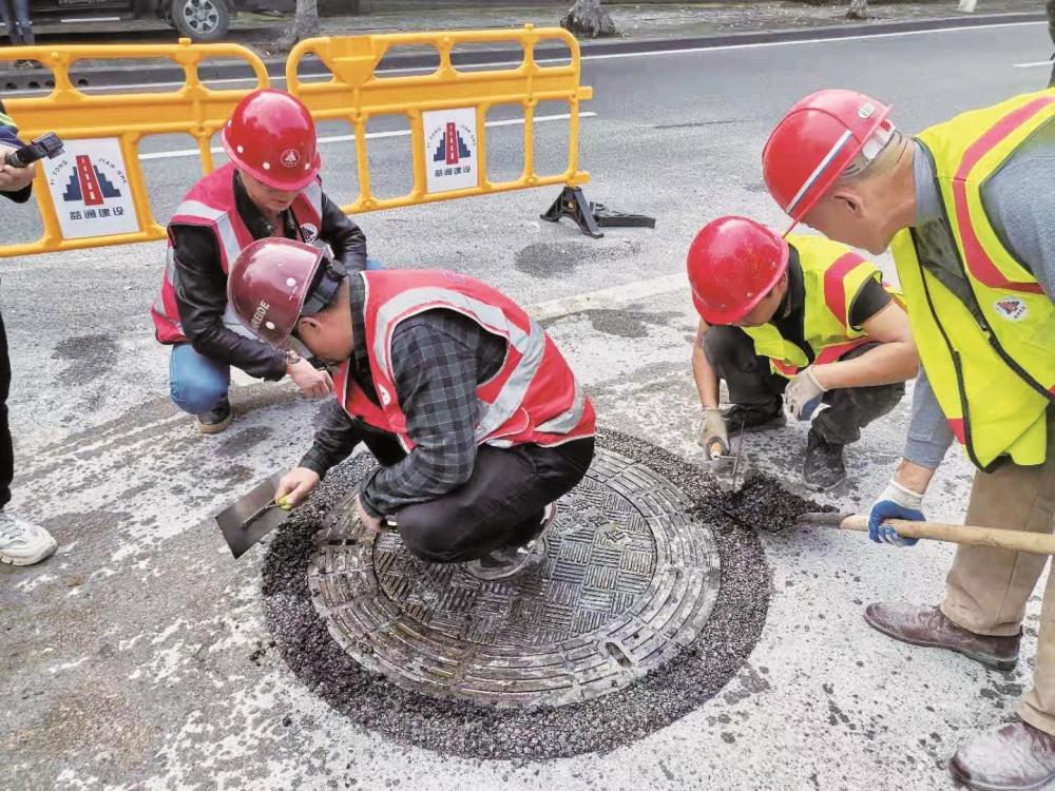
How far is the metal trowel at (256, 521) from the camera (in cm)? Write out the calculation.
Opposite edges: (217, 524), (282, 474)
Actual span ≈ 26.3 cm
Span in pixels = √((282 - 217)² + (524 - 474)²) = 82 px
Focal length ≈ 780 px
Depth = focal length × actual span / span in pixels = 780 × 26.3 / 82 = 250.2 cm
